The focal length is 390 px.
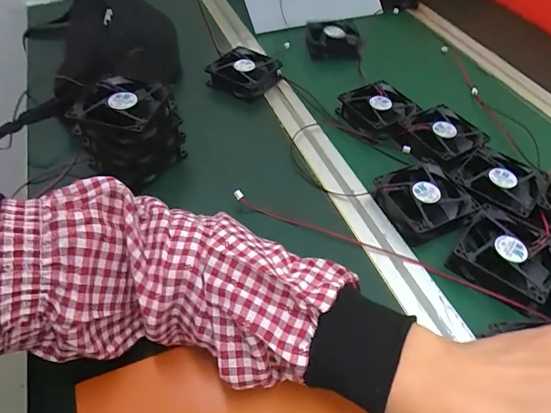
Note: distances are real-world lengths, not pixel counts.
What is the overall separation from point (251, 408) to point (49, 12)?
710mm

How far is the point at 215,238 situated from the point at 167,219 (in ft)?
0.121

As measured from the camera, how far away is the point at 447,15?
77.9 centimetres

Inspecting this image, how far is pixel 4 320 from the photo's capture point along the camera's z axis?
0.658ft

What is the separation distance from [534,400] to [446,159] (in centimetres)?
30.2

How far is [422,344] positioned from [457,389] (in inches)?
1.08

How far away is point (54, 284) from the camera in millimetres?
215

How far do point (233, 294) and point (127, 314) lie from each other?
0.085m

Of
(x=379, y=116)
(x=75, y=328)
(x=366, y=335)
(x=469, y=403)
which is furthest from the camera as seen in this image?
(x=379, y=116)

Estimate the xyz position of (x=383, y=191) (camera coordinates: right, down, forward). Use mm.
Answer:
(111, -15, 405)

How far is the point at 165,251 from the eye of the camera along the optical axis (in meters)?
0.247

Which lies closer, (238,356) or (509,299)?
(238,356)

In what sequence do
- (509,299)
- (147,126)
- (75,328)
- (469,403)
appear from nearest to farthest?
(469,403)
(75,328)
(509,299)
(147,126)

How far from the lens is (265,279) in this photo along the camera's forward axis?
0.235 meters

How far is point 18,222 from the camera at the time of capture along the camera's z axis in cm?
21.3

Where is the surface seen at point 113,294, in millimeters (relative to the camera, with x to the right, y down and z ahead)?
(-102, 56, 247)

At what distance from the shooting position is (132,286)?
10.49 inches

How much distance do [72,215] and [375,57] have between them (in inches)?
19.06

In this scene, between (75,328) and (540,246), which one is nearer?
(75,328)

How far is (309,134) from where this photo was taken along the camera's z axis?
0.499m

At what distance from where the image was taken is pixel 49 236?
219mm

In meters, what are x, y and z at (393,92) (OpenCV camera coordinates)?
(0.156, -0.150, 0.517)

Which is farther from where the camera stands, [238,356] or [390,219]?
[390,219]
